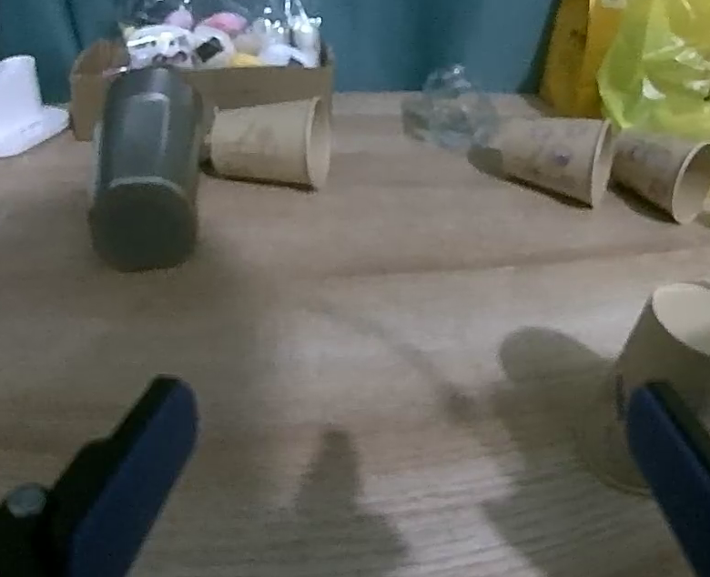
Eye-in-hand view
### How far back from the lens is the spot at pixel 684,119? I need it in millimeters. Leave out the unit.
449

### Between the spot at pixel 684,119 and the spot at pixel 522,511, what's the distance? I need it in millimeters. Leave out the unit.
422

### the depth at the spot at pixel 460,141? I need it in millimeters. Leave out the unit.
503

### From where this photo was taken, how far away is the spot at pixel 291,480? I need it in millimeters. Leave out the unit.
232

